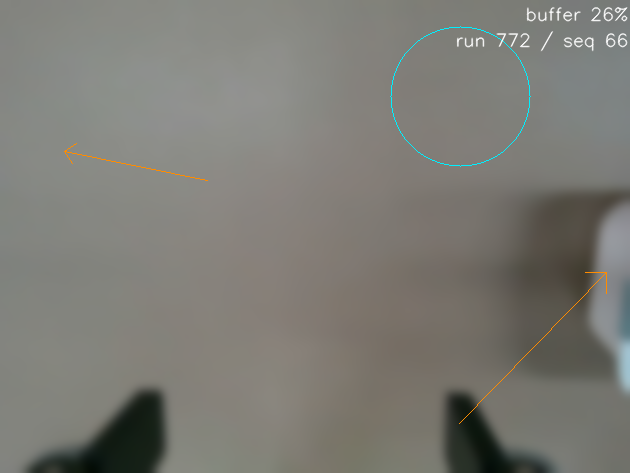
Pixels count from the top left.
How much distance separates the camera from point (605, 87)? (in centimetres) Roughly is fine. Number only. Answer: 55
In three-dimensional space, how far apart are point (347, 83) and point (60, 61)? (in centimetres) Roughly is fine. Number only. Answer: 36
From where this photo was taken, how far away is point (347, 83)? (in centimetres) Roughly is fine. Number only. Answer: 58
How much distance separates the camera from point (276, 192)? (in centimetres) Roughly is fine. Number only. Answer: 62
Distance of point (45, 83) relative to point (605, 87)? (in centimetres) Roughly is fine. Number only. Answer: 69
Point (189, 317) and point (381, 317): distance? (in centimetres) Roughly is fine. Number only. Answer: 26
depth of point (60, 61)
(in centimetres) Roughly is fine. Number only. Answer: 61
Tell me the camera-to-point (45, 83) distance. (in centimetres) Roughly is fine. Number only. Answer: 62
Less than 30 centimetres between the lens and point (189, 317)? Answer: No.
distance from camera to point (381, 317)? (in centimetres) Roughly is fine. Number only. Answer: 64
